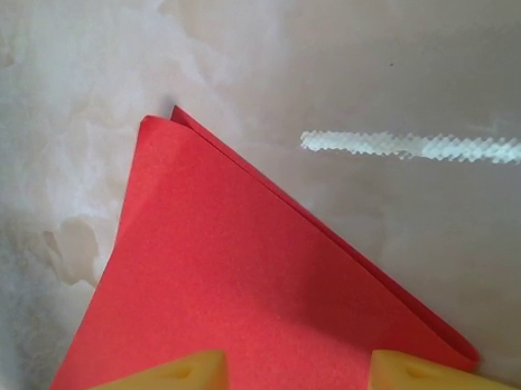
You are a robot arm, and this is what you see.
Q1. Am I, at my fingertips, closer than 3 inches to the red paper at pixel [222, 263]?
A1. Yes.

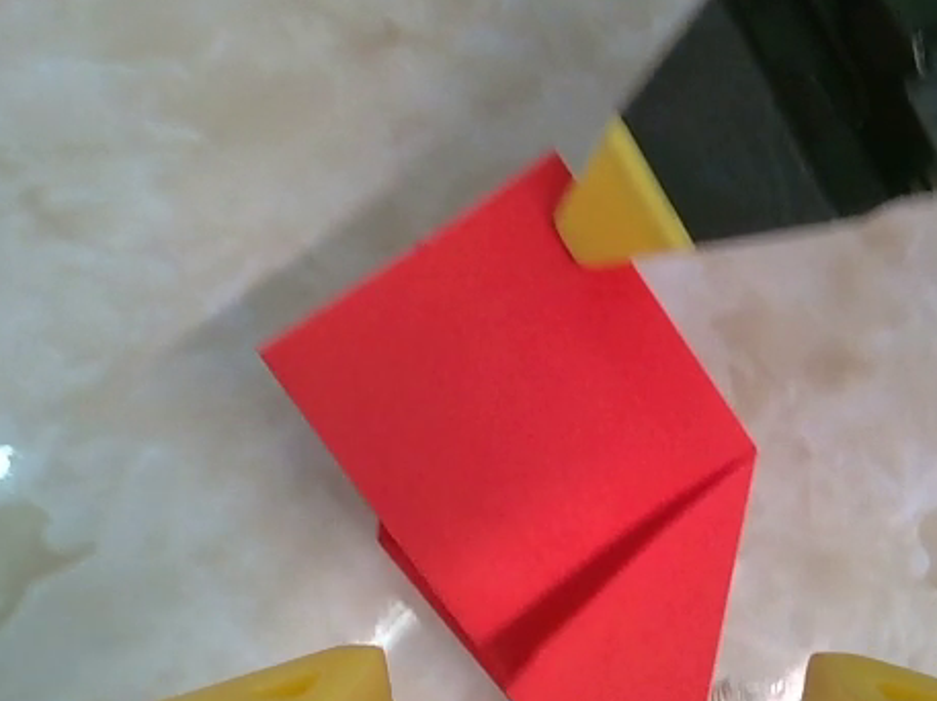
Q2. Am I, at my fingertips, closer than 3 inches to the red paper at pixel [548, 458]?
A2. No.

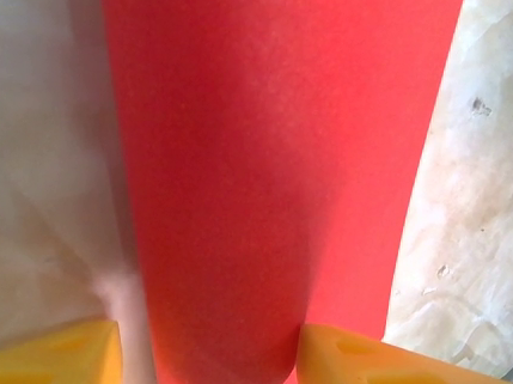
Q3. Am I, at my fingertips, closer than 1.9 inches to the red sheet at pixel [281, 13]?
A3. No.

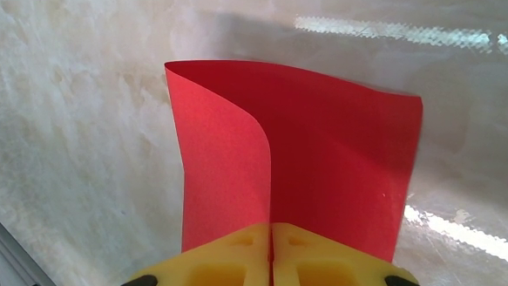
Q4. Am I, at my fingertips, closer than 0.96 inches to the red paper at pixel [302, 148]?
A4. No.

